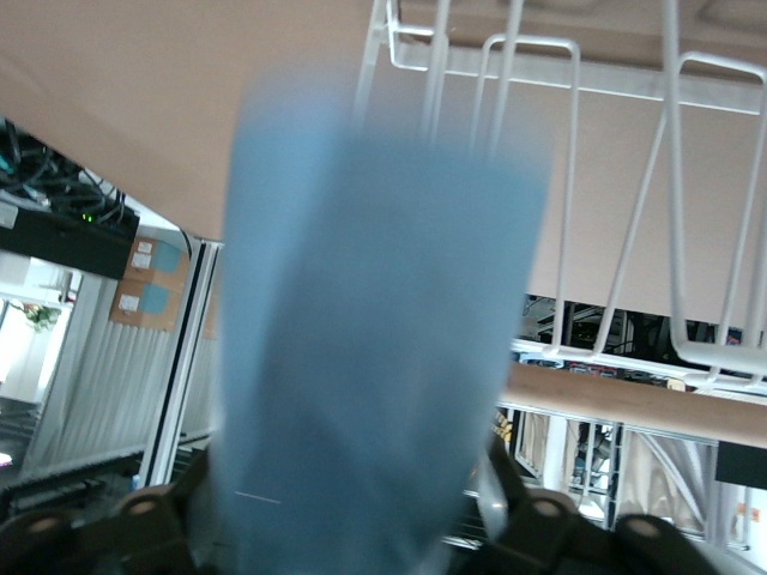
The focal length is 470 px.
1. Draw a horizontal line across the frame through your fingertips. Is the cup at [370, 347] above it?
yes
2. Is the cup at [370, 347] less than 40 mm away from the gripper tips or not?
no
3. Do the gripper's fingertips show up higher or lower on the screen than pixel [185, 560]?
higher
